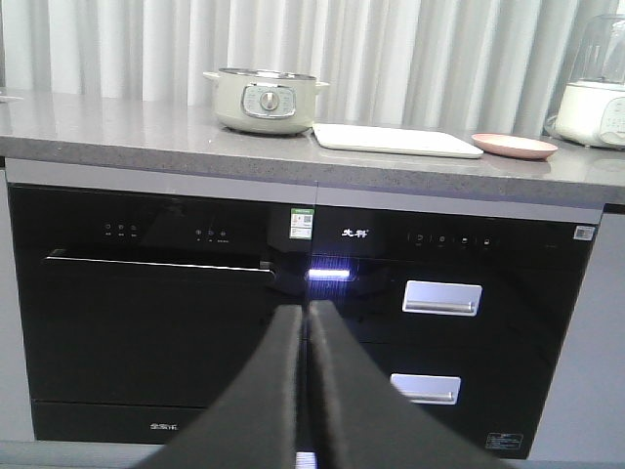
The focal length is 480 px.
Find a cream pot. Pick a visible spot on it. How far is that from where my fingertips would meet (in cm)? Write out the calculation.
Where the fingertips would meet: pixel (302, 336), depth ≈ 12.0 cm
Cream pot: pixel (264, 102), depth ≈ 104.7 cm
Forward = object depth − fingertip depth = 104.7 − 12.0 = 92.7 cm
Right of the fingertips ≈ -8.0 cm
Down from the fingertips ≈ -27.4 cm
Straight-line distance = √(forward² + right² + down²) = √(92.7² + (-8.0)² + (-27.4)²) = 97.0 cm
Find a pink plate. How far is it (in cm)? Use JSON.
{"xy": [518, 147], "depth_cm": 110.1}
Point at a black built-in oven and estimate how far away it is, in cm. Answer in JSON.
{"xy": [150, 293], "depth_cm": 98.9}
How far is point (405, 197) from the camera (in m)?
0.951
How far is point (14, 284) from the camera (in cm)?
96.8
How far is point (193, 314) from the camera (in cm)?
101.3
